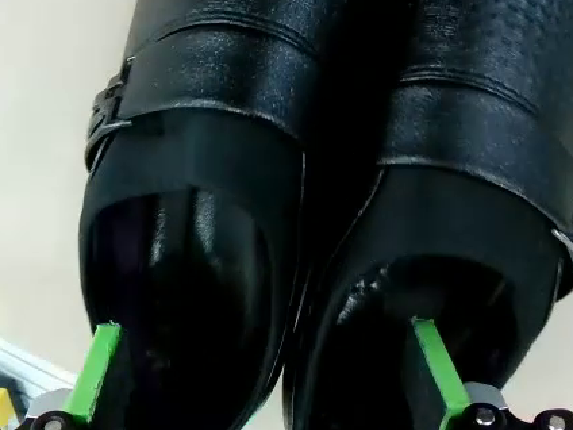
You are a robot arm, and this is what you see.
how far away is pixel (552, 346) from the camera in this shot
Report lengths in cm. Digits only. 21.3
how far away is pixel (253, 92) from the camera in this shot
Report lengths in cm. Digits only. 11.0
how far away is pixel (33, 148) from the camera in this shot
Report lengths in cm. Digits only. 22.5
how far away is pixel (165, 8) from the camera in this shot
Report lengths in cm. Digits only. 12.2
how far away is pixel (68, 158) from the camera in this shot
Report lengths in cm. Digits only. 22.3
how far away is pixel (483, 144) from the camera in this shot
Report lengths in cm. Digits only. 10.5
